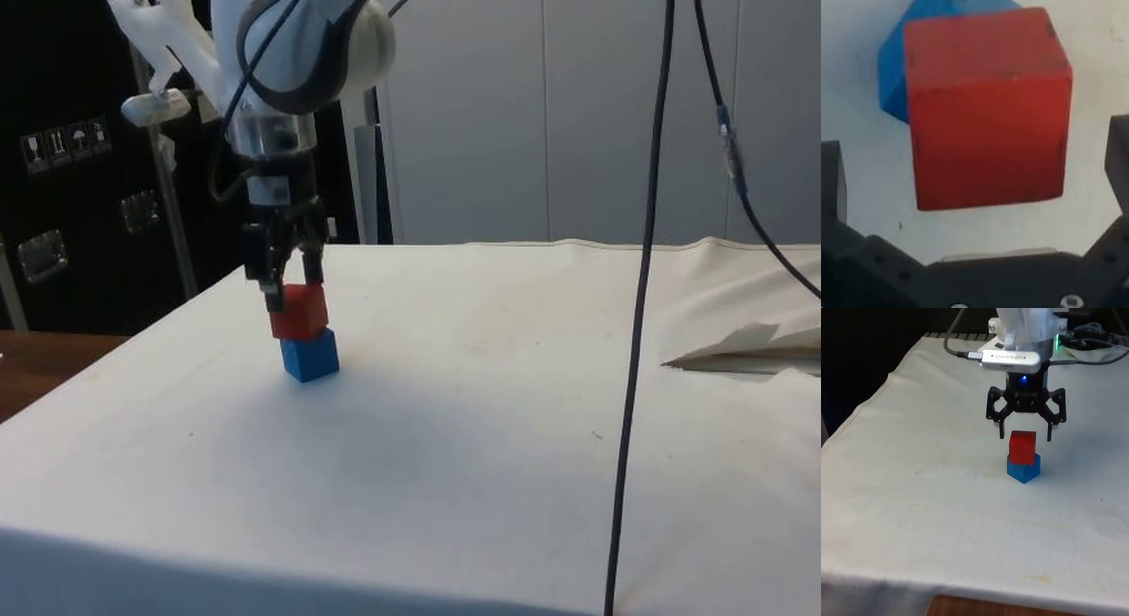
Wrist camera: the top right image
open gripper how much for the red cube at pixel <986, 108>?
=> about 4.8 centimetres
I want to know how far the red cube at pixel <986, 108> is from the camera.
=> about 22.4 centimetres
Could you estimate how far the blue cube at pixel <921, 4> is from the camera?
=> about 29.5 centimetres
